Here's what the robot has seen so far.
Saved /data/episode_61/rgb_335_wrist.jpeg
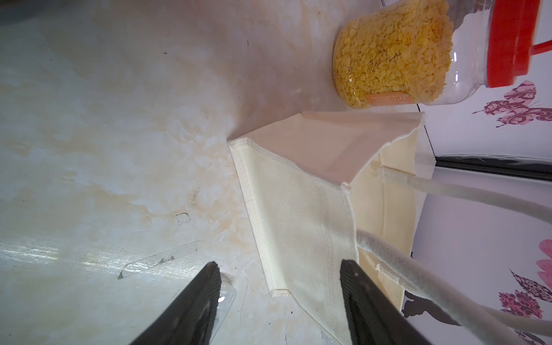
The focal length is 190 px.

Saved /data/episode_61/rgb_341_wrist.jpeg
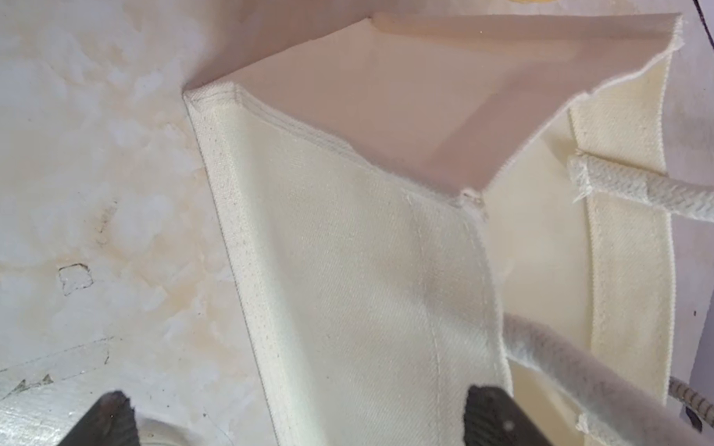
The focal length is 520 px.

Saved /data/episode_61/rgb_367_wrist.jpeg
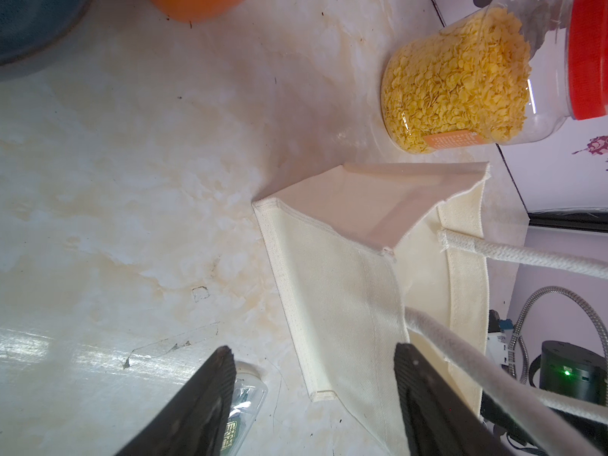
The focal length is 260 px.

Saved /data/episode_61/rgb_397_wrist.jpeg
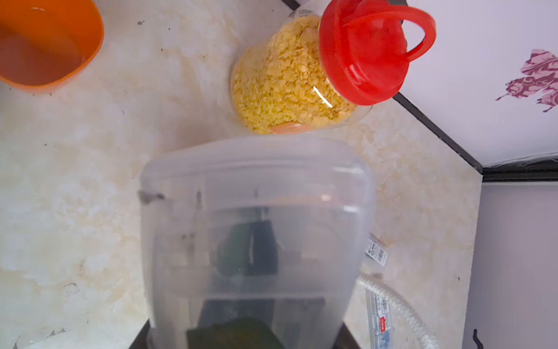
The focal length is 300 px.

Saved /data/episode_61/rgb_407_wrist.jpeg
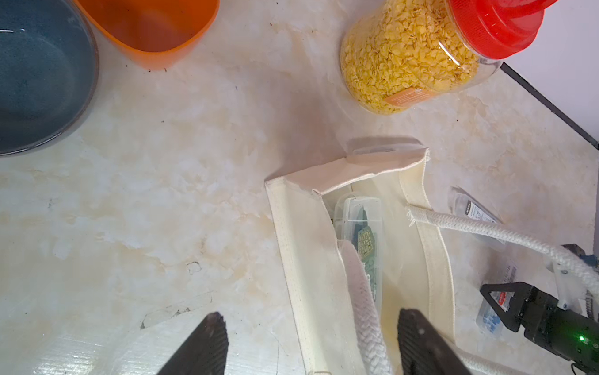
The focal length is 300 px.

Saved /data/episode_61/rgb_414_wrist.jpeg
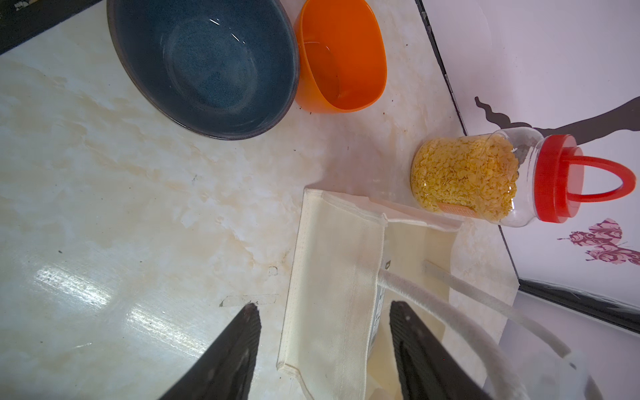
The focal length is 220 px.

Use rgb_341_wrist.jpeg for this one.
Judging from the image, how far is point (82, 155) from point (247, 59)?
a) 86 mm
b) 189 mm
a
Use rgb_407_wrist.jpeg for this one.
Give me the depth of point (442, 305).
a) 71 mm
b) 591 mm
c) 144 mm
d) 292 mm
d
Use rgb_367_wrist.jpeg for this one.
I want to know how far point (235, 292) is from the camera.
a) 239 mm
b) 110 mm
a
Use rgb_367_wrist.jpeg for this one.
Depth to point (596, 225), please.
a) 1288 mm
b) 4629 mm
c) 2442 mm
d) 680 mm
d
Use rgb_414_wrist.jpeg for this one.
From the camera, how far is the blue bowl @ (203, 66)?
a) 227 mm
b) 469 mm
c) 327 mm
a
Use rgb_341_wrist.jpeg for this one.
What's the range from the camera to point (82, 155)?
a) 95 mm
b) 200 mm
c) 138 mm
b
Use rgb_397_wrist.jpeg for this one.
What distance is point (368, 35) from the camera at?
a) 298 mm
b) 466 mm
a
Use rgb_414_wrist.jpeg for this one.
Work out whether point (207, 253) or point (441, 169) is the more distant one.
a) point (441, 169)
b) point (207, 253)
a
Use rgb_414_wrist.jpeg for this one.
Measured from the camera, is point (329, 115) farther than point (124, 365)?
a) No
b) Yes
b
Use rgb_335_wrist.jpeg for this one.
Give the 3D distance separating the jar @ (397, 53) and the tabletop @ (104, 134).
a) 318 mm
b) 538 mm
a
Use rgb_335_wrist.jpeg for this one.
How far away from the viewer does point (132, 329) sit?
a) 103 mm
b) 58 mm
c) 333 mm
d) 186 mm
d
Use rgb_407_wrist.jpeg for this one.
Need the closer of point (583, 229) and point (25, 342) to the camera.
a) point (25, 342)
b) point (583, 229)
a
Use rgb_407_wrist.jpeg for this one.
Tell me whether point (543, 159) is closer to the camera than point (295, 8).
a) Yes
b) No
b
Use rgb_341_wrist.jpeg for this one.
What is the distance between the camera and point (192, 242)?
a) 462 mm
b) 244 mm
b
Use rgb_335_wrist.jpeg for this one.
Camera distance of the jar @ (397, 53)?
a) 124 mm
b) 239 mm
b
